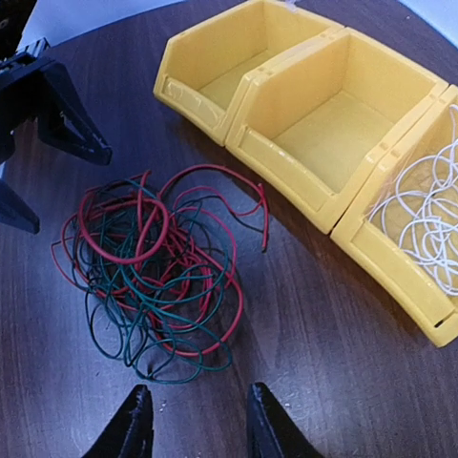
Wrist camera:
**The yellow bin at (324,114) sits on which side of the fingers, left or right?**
right

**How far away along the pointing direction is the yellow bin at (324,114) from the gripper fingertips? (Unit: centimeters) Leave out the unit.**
26.8

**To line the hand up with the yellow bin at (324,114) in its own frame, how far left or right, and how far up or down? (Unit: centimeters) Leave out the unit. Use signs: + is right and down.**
(13.4, -7.2)

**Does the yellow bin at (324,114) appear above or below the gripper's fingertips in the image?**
above

